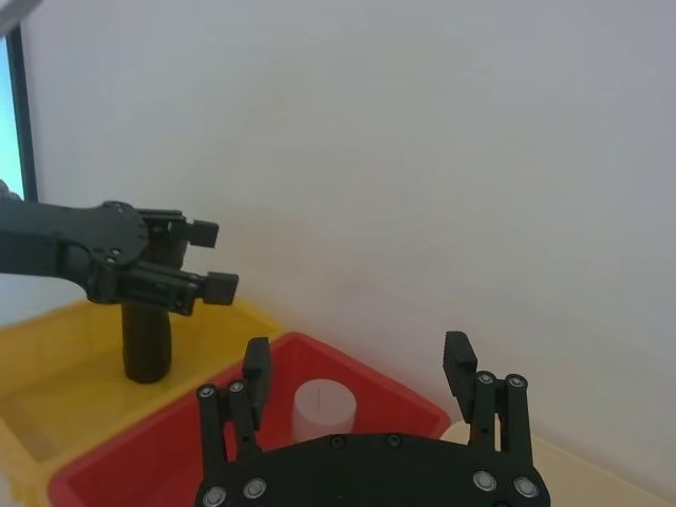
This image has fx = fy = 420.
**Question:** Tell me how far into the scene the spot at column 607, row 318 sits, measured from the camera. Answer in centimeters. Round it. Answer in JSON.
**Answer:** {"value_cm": 32}

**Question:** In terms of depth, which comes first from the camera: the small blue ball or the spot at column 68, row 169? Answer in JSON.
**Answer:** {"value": null}

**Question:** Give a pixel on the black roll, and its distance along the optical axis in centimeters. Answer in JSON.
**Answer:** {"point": [146, 342], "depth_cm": 40}

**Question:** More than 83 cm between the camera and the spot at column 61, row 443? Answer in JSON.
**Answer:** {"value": false}

